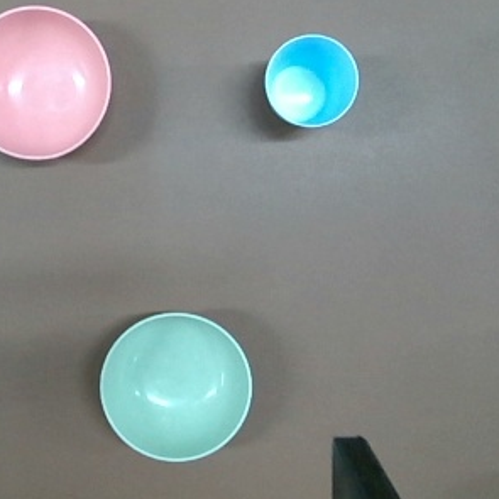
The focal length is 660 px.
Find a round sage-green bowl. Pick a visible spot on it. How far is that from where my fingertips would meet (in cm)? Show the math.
Where the fingertips would meet: pixel (142, 447), depth ≈ 16.4 cm
Round sage-green bowl: pixel (176, 386), depth ≈ 63.0 cm
Ahead = object depth - fingertip depth = 63.0 - 16.4 = 46.6 cm
Right of the fingertips ≈ 0.3 cm
Down from the fingertips ≈ 11.1 cm
Distance = sqrt(ahead^2 + right^2 + down^2) = sqrt(46.6^2 + 0.3^2 + 11.1^2) = 47.9 cm
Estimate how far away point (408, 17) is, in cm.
61.3
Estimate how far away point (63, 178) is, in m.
0.631
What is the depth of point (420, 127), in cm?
61.7
